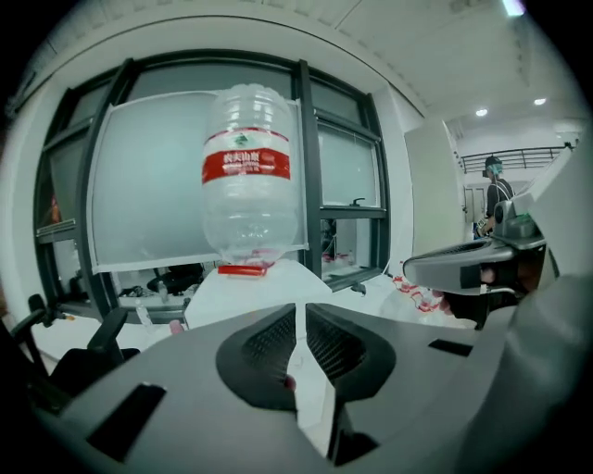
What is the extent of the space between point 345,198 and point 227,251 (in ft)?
3.530

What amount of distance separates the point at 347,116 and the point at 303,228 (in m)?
1.330

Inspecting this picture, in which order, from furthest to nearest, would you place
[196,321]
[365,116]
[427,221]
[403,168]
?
1. [365,116]
2. [403,168]
3. [427,221]
4. [196,321]

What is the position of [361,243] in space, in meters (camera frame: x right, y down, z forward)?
(0.748, 0.085, 1.538)

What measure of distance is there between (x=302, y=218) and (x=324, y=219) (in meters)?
0.227

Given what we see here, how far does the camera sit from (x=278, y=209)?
0.288 m

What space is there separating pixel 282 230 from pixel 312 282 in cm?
13.4

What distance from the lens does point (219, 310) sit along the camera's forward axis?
204 mm

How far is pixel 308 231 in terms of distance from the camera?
969 millimetres

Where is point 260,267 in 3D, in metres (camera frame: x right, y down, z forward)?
(-0.079, 0.066, 0.294)

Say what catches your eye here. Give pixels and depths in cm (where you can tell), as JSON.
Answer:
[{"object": "bottle", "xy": [248, 176], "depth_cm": 23.7}, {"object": "person", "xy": [495, 190]}]

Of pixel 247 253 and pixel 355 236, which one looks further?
pixel 355 236

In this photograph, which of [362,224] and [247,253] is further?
[362,224]

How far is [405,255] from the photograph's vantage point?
3.759 feet

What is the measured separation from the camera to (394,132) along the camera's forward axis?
1.067 meters

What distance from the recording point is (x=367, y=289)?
110.6 cm

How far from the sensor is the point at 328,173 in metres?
1.047

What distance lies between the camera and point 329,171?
3.446 ft
